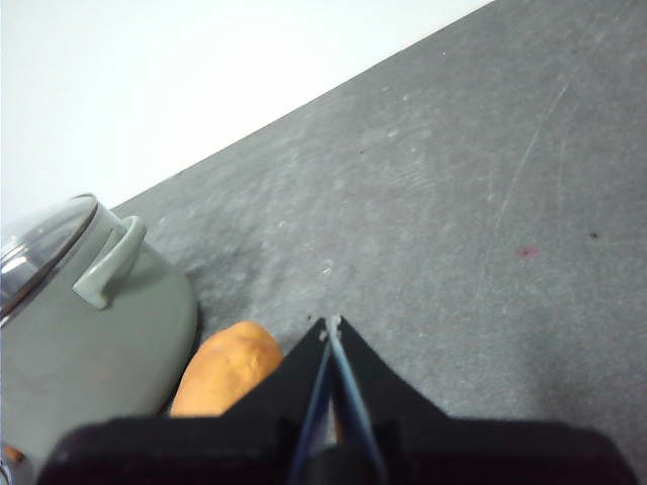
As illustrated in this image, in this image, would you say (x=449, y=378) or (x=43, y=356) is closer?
(x=449, y=378)

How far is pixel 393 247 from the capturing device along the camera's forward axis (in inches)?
13.94

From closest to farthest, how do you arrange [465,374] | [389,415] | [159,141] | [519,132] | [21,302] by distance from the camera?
[389,415], [465,374], [21,302], [519,132], [159,141]

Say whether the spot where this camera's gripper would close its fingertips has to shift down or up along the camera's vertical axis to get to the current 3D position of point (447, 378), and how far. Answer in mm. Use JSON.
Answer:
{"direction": "down", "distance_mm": 48}

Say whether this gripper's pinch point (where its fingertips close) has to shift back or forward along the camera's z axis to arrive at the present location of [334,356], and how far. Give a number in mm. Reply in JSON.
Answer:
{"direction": "back", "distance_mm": 24}

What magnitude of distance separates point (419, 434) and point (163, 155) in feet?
3.021

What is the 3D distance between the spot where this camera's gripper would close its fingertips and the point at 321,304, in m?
0.218

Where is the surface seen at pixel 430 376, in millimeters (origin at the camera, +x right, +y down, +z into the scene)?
(55, 75, 253)

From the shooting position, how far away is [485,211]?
0.327 m

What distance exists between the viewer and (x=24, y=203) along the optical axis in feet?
3.312

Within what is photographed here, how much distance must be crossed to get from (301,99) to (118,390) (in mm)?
597

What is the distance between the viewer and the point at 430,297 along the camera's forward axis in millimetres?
295

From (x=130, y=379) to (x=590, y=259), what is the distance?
30.0 centimetres

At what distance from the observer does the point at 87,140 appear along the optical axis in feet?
2.905

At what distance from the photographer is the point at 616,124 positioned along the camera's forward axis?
1.047 ft

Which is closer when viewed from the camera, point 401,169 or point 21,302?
point 21,302

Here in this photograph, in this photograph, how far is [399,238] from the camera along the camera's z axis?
35.7cm

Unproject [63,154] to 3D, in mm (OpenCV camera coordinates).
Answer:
(-534, -174, 911)

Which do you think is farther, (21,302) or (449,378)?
(21,302)

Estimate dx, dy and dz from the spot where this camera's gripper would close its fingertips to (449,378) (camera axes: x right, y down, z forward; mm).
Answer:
(63, 48, 112)

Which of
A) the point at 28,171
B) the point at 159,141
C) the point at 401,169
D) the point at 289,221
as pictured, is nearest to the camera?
the point at 401,169

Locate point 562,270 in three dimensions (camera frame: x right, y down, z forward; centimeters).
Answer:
(12.9, 1.6, 25.6)

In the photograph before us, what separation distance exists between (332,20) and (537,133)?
45.4 centimetres

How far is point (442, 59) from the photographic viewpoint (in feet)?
1.944

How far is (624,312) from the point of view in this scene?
22.0 centimetres

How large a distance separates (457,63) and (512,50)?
71mm

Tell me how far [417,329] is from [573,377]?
92 mm
